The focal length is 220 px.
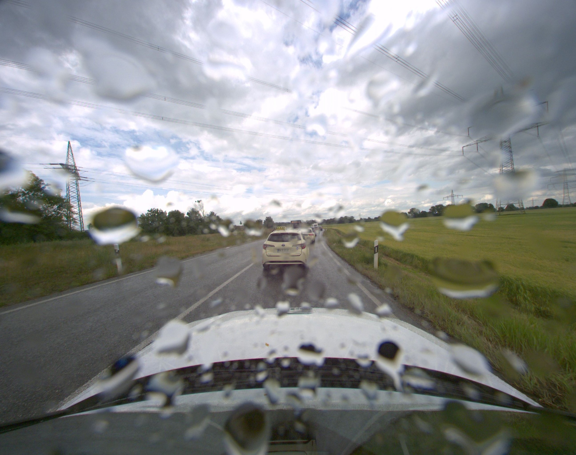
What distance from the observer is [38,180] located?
121 ft

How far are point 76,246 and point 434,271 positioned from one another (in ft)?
118

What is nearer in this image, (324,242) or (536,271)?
(536,271)

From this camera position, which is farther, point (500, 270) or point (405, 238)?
point (405, 238)

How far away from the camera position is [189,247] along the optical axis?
18.2 metres

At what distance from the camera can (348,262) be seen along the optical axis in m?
9.17

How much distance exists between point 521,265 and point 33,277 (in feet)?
66.7

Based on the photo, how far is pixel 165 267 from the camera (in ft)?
29.2

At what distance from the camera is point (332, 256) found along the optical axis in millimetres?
10891

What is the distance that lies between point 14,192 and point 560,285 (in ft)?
195

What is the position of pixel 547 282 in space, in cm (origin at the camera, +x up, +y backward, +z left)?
(-152, -588, -697)

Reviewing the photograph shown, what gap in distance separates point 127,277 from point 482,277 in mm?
12068

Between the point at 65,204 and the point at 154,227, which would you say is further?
the point at 154,227

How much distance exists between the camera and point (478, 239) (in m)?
19.7

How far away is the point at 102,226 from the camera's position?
5698 cm

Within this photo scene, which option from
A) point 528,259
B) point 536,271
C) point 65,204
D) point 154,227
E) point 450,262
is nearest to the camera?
point 536,271

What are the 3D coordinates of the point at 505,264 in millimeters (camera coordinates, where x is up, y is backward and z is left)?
(-1549, -8968, -8876)

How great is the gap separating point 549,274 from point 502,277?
189cm

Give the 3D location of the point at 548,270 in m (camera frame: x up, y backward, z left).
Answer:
(-1.60, -7.95, -9.45)

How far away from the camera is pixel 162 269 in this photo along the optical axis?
334 inches

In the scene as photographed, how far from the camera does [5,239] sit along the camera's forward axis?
3200 cm

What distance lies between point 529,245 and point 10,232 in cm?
6041

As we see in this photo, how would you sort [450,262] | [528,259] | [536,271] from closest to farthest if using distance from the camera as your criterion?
[536,271] < [450,262] < [528,259]
